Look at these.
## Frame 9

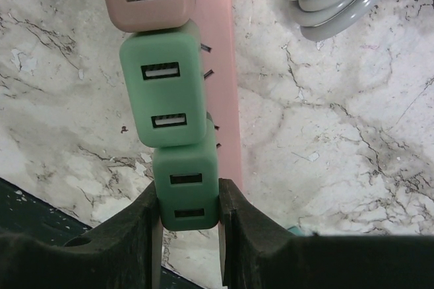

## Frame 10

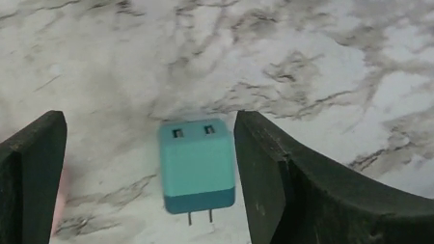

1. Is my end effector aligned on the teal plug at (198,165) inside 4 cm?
No.
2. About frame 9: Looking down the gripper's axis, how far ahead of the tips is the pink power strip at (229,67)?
3.8 cm.
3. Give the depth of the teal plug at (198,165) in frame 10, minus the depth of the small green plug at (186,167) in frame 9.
11.4 cm.
